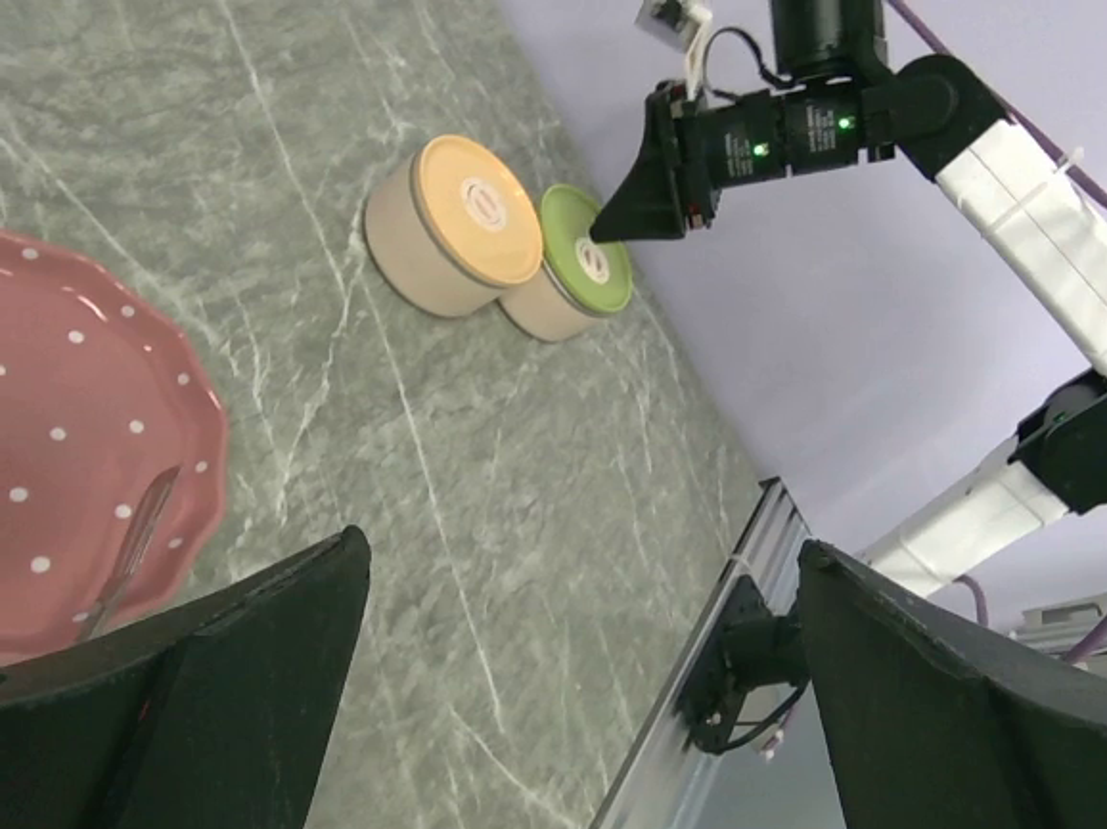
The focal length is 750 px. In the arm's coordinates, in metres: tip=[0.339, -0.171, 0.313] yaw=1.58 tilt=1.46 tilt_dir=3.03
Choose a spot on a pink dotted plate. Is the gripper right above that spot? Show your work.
Pink dotted plate: pixel (108, 403)
Where the gripper would land: (85, 731)
Offset right in the image: about -0.043 m (measured in the arm's xy plane; from this camera angle, the point appears right of the landing spot)
Offset up in the image: about 0.144 m
Image right, in the arm's axes = (cos(yaw), sin(yaw)) = (cos(1.58), sin(1.58)) = (-0.009, 1.000)
Image up, in the arm's axes = (-sin(yaw), cos(yaw)) = (-1.000, -0.009)
Move = offset right * image right + offset up * image up = -0.043 * (-0.009, 1.000) + 0.144 * (-1.000, -0.009) = (-0.144, -0.044) m
Goal = tip + move = (0.339, -0.171) + (-0.144, -0.044) = (0.195, -0.215) m
Distance to move = sqrt((-0.144)^2 + (-0.044)^2) = 0.151 m
Lined up (within 0.02 m)? 0.151 >= 0.02, so no
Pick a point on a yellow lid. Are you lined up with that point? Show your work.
Yellow lid: pixel (479, 211)
Where the gripper would land: (85, 731)
Offset right in the image: about 0.112 m
Offset up in the image: about 0.368 m
Image right, in the arm's axes = (cos(yaw), sin(yaw)) = (cos(1.58), sin(1.58)) = (-0.009, 1.000)
Image up, in the arm's axes = (-sin(yaw), cos(yaw)) = (-1.000, -0.009)
Move = offset right * image right + offset up * image up = 0.112 * (-0.009, 1.000) + 0.368 * (-1.000, -0.009) = (-0.369, 0.109) m
Goal = tip + move = (0.339, -0.171) + (-0.369, 0.109) = (-0.030, -0.062) m
Distance to move = sqrt((-0.369)^2 + 0.109^2) = 0.385 m
Lined up (within 0.02 m)? 0.385 >= 0.02, so no
